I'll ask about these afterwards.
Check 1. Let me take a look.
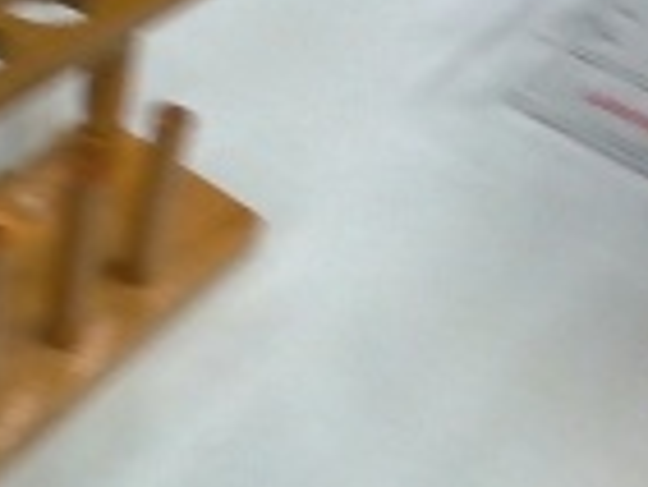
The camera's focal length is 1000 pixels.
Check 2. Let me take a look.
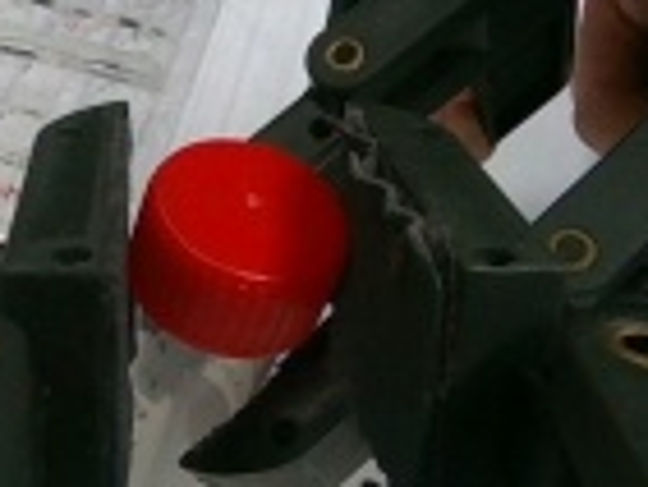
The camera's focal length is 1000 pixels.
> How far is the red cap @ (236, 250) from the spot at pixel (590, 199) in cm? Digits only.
4.3
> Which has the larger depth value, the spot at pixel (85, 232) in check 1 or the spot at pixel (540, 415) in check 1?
spot at pixel (540, 415) in check 1
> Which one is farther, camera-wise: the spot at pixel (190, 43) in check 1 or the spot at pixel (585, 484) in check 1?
spot at pixel (190, 43) in check 1
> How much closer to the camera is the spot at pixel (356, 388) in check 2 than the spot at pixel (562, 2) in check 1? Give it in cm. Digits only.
35.6
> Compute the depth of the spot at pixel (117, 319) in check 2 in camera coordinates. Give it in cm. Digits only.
7.5
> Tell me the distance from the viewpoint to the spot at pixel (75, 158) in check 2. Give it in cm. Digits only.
8.9
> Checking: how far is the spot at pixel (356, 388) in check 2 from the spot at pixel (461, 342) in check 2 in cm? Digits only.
3.3
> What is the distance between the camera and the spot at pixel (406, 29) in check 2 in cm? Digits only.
13.4
